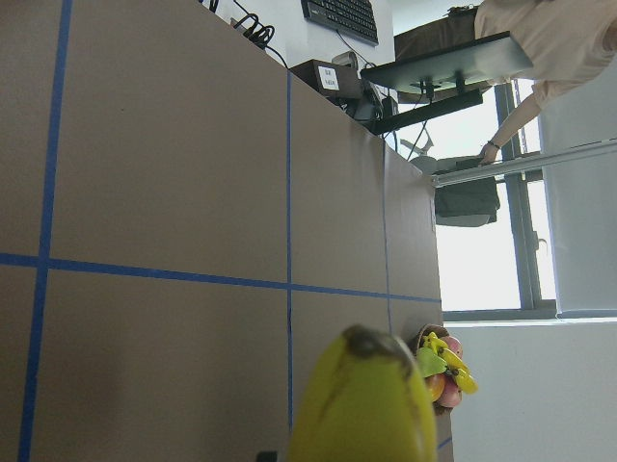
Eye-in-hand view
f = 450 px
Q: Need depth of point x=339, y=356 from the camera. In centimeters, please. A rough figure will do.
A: Around 31 centimeters.
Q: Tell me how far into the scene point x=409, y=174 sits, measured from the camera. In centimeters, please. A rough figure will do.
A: Around 130 centimeters.
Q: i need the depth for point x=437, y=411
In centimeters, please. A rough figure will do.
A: Around 113 centimeters.
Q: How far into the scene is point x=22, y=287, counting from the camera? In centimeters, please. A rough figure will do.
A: Around 41 centimeters.
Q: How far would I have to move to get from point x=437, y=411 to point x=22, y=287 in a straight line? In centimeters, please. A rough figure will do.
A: Around 102 centimeters.
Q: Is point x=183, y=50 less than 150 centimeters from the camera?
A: Yes.
